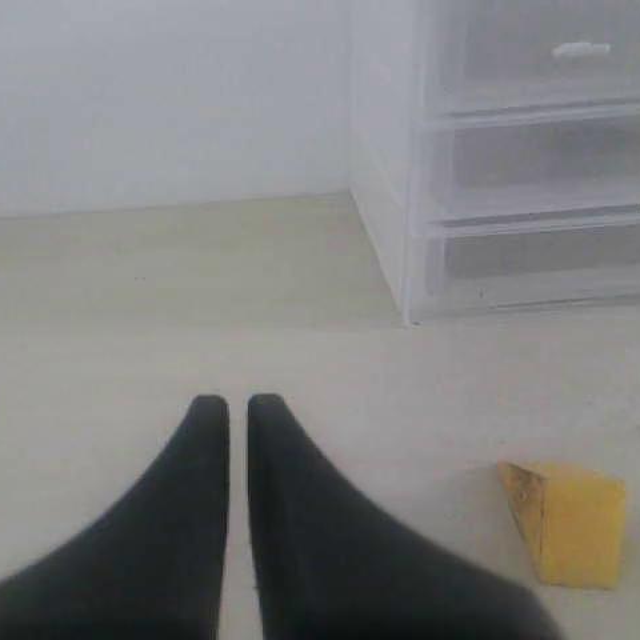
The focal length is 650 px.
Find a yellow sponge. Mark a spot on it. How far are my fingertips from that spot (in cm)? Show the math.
Where the fingertips would meet: at (248, 465), depth ≈ 12.0 cm
Yellow sponge: at (568, 507), depth ≈ 28.3 cm
Forward = object depth − fingertip depth = 28.3 − 12.0 = 16.3 cm
Right of the fingertips ≈ 13.9 cm
Down from the fingertips ≈ 6.1 cm
Distance = √(forward² + right² + down²) = √(16.3² + 13.9² + 6.1²) = 22.3 cm
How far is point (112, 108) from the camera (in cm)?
61.1
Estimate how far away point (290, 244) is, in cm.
57.5
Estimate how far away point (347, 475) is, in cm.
34.8
